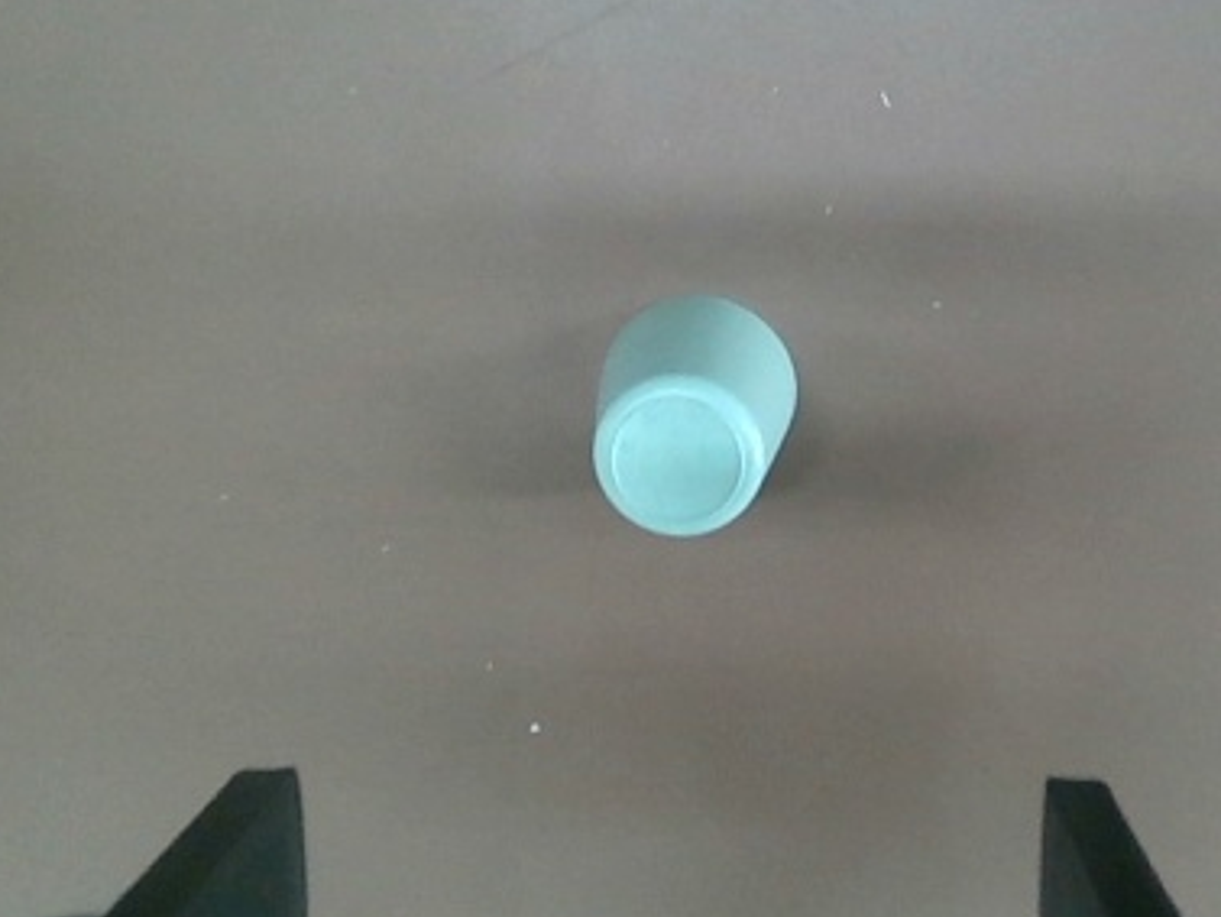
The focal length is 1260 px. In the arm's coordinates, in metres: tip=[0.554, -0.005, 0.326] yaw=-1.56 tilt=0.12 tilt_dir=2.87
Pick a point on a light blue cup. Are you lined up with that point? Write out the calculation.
Light blue cup: pixel (701, 380)
Spot straight below the gripper: (760, 316)
Error right in the image: about -0.017 m
Error up in the image: about -0.007 m
Image right, in the arm's axes = (cos(yaw), sin(yaw)) = (cos(-1.56), sin(-1.56)) = (0.011, -1.000)
Image up, in the arm's axes = (-sin(yaw), cos(yaw)) = (1.000, 0.011)
Move = error right * image right + error up * image up = -0.017 * (0.011, -1.000) + (-0.007) * (1.000, 0.011) = (-0.007, 0.017) m
Goal = tip + move = (0.554, -0.005) + (-0.007, 0.017) = (0.547, 0.012) m
Length of the move = sqrt((-0.007)^2 + 0.017^2) = 0.018 m
Lined up (within 0.02 m)? 0.018 < 0.02, so yes
